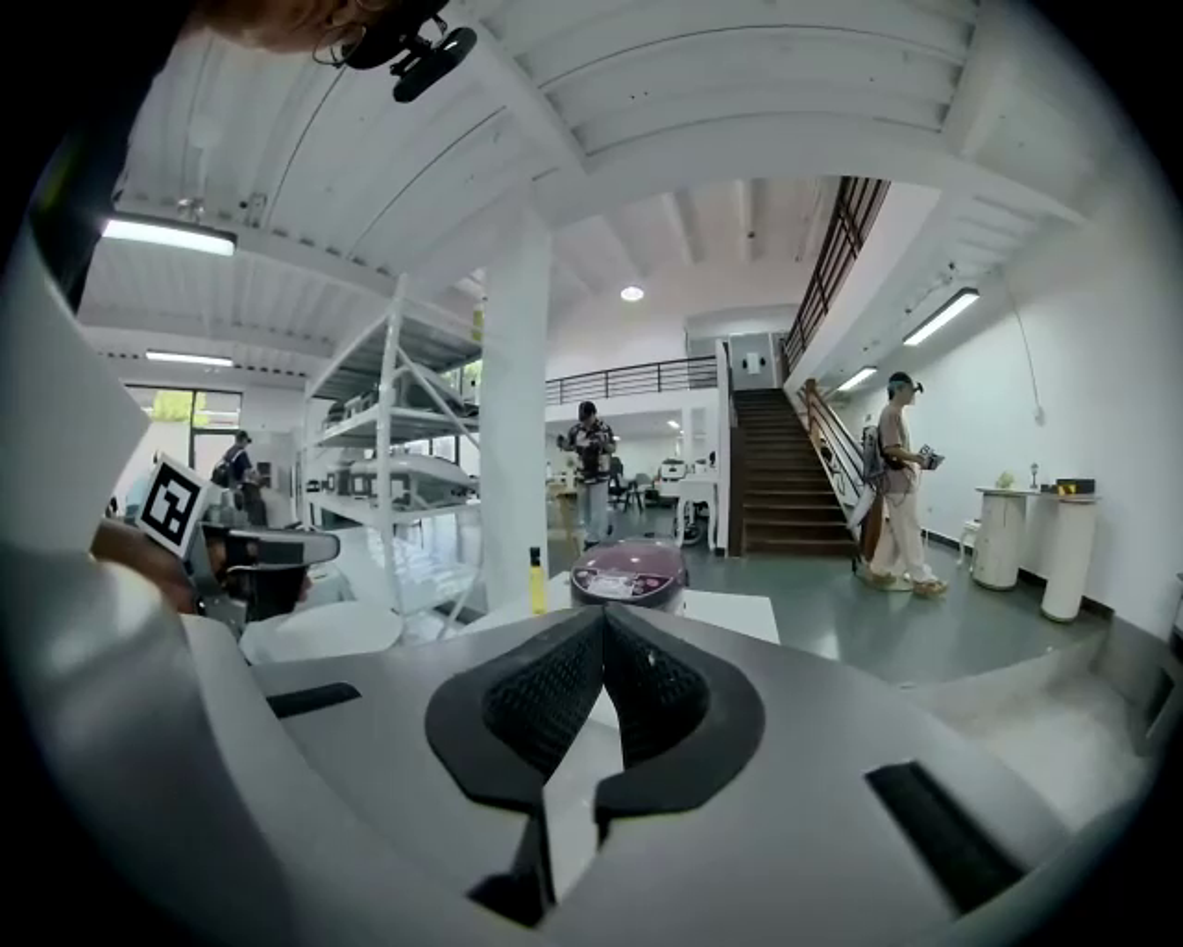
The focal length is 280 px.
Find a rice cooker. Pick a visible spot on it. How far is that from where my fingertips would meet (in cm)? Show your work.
Where the fingertips would meet: at (588, 602), depth ~ 10.7 cm
Rice cooker: at (625, 572), depth ~ 55.7 cm
Ahead = object depth - fingertip depth = 55.7 - 10.7 = 45.0 cm
Right of the fingertips ~ 4.8 cm
Down from the fingertips ~ 15.6 cm
Distance = sqrt(ahead**2 + right**2 + down**2) = sqrt(45.0**2 + 4.8**2 + 15.6**2) = 47.9 cm
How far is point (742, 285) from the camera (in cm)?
600.7
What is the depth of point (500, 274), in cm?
122.5
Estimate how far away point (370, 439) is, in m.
1.504
